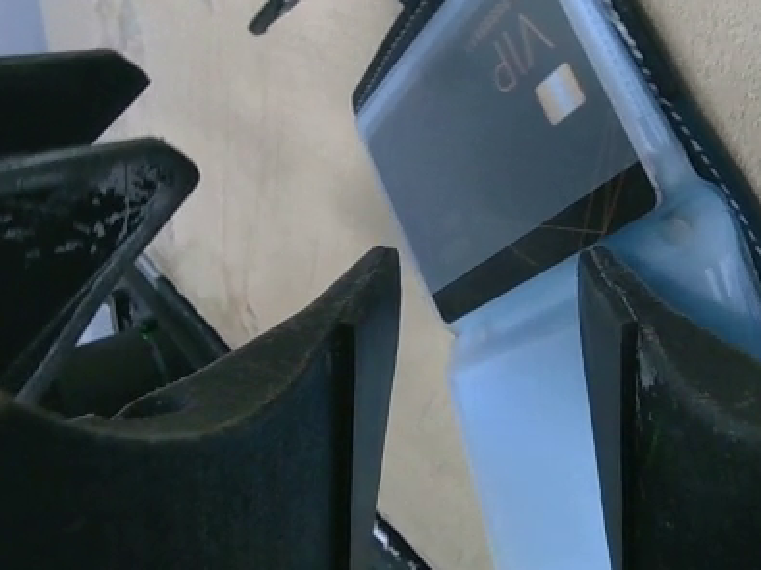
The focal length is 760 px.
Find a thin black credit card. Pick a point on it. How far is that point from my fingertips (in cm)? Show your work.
Where the fingertips would meet: at (488, 264), depth ≈ 15.0 cm
Thin black credit card: at (509, 168), depth ≈ 16.0 cm
Forward = object depth - fingertip depth = 16.0 - 15.0 = 1.0 cm
Right of the fingertips ≈ 0.4 cm
Down from the fingertips ≈ -1.9 cm
Straight-line distance = sqrt(forward^2 + right^2 + down^2) = sqrt(1.0^2 + 0.4^2 + (-1.9)^2) = 2.2 cm
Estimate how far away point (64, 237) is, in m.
0.14
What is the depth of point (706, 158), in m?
0.13
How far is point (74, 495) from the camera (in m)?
0.04
